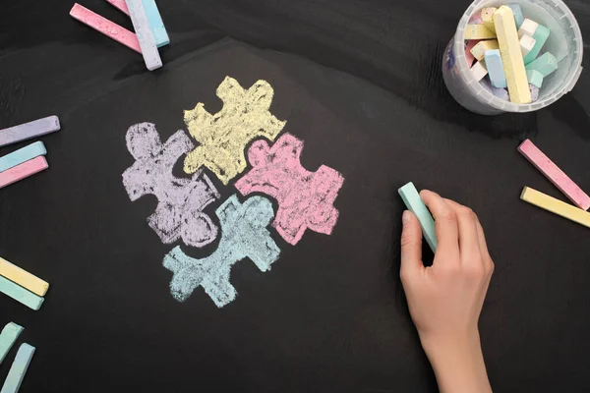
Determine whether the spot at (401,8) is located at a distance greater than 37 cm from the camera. yep
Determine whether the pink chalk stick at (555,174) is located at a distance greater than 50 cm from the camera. yep
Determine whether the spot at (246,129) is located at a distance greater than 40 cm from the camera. yep
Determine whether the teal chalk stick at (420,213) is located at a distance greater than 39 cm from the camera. yep
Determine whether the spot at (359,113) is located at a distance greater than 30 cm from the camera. yep
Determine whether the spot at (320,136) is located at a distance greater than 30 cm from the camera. yep
